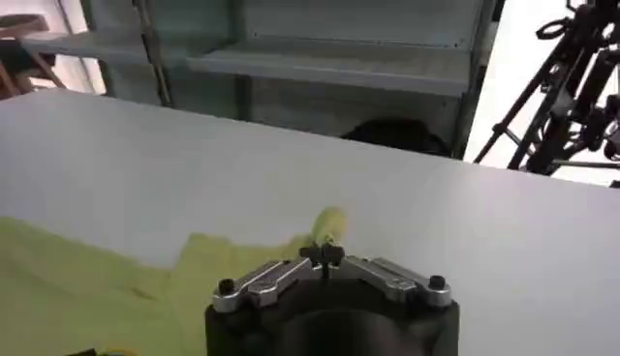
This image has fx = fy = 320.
Along the viewing direction, how far away is the surface at column 146, row 182 (inches)? Roughly is fine. Say it as you would aloud.

Thirteen inches.

Which is the more faraway one, the surface at column 557, row 123 or the surface at column 211, row 77?

The surface at column 211, row 77.

The surface at column 134, row 61 or the grey metal shelving seen at column 339, row 57, which one's closer?

The grey metal shelving seen at column 339, row 57.

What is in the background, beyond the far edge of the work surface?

There are grey shelves, with a dark stand or frame to the right.

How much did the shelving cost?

I can't tell from the photo what the shelving cost.

How far away from the viewer does the surface at column 532, row 195 sit (inches)? Roughly is fine. Say it as you would aloud.

Twelve inches.

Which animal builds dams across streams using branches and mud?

Beavers build dams across streams using branches and mud.

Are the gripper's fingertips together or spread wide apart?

Together

